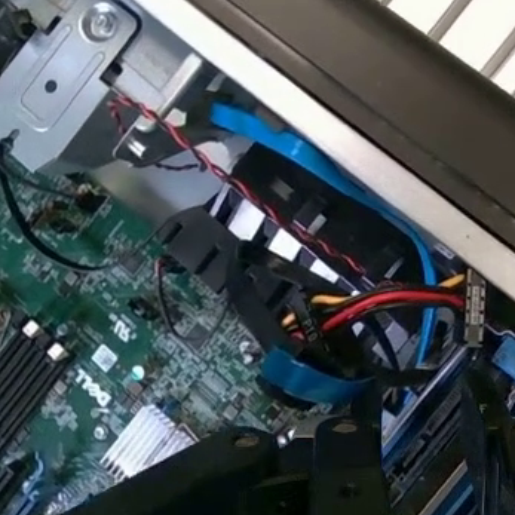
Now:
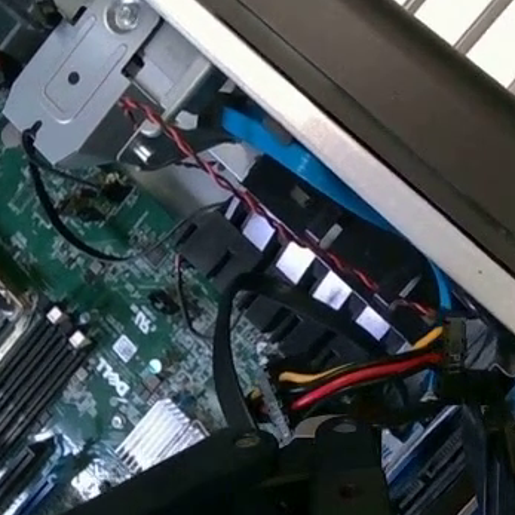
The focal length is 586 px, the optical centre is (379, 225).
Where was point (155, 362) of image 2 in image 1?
[137, 369]
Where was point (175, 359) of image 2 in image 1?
[157, 365]
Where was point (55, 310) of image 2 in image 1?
[31, 324]
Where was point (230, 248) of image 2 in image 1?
[217, 244]
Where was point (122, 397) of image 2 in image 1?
[104, 407]
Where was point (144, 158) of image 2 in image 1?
[139, 153]
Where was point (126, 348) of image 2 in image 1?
[106, 357]
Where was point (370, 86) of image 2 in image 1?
[358, 75]
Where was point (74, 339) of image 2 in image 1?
[53, 351]
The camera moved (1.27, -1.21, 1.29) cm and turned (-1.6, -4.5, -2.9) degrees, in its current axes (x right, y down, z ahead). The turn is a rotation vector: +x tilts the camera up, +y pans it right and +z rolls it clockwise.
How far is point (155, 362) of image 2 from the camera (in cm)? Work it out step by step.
Match in image 1: (137, 369)
Lens distortion: small
Without the rotation = (137, 369) rotated by (1.6, 4.5, 2.9) degrees = (184, 337)
Shift in x = 184 − 155 = 29 px
Pixels from centre = 184 − 379 = -195 px
Depth = (focal length × move right − pixels from centre × move ahead) / shift = (586 × 1.27 − (-195) × 1.29) / 29 = (744.22 − (-251.55)) / 29 = 995.77 / 29 = 34.3 cm
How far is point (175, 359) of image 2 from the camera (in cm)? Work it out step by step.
Match in image 1: (157, 365)
Lens distortion: small
Without the rotation = (157, 365) rotated by (1.6, 4.5, 2.9) degrees = (203, 335)
Shift in x = 203 − 175 = 28 px
Pixels from centre = 203 − 379 = -176 px
Depth = (focal length × move right − pixels from centre × move ahead) / shift = (586 × 1.27 − (-176) × 1.29) / 28 = (744.22 − (-227.04)) / 28 = 971.26 / 28 = 34.7 cm
